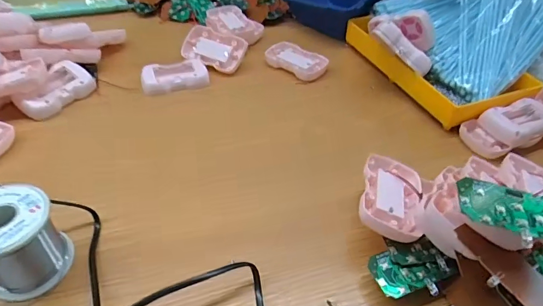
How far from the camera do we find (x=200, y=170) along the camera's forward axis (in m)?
0.41

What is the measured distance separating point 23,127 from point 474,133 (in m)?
0.52

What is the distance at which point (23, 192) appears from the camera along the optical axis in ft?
0.93

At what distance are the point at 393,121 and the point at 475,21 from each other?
0.18m

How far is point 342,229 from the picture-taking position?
1.135ft

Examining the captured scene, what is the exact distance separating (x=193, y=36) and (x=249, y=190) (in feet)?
0.90

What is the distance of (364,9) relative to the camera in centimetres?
57.9

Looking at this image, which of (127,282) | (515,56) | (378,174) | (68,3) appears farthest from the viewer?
(68,3)

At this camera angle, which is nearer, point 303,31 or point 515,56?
point 515,56

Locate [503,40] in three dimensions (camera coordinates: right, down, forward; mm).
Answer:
(295, -143, 477)

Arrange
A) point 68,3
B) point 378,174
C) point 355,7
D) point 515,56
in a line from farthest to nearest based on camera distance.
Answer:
point 68,3 → point 355,7 → point 515,56 → point 378,174

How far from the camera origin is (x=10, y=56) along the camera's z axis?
0.51m

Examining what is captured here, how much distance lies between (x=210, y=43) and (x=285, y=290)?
0.37m

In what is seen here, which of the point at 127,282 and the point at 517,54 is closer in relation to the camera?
the point at 127,282

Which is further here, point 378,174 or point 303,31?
point 303,31

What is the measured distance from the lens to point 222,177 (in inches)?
15.74

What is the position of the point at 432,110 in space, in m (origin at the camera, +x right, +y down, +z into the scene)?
(0.197, -0.052, 0.458)

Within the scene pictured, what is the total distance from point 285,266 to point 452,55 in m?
0.36

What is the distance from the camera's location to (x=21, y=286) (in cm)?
28.6

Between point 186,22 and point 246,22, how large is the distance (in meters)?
0.12

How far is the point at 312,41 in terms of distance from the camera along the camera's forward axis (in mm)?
602

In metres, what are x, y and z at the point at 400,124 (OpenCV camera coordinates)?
(0.160, -0.036, 0.465)

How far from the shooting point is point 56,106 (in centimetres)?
44.4
